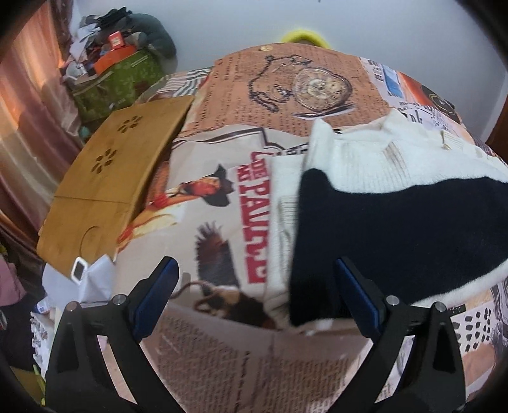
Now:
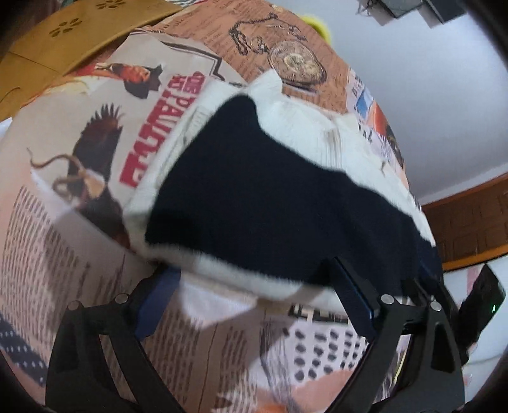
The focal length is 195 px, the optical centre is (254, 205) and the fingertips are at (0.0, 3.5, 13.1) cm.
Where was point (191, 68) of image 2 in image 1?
[245, 150]
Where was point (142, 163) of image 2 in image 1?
[259, 260]
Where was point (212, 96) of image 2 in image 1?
[283, 177]
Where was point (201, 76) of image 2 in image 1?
[259, 157]
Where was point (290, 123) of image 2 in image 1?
[355, 164]
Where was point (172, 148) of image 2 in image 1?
[280, 244]
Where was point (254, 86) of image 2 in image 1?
[314, 152]
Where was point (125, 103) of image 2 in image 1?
[215, 216]
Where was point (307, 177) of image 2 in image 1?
[392, 209]
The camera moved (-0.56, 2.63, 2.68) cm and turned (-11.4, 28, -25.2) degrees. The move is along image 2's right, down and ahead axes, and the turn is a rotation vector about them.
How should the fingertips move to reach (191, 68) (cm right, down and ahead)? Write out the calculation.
In image 1: (245, 150)
Lens distortion: too large to triangulate
Depth by eye ≈ 19.3 cm
Right of the camera ≈ -8.1 cm
Down from the camera ≈ -17.4 cm
From the fingertips = (right, down, depth) − fingertips = (-8.1, -17.4, 19.3) − (0.0, 3.5, 13.1) = (-8.1, -20.9, 6.2) cm
Between the fingers? no
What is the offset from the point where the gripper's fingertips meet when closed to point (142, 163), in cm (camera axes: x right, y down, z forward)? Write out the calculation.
In image 1: (259, 260)
Lens distortion: too large to triangulate
Depth by eye ≈ 11.5 cm
Right of the camera ≈ -7.7 cm
Down from the camera ≈ -2.9 cm
From the fingertips = (right, down, depth) − fingertips = (-7.7, -2.9, 11.5) − (0.0, 3.5, 13.1) = (-7.7, -6.4, -1.6) cm
Between the fingers? no
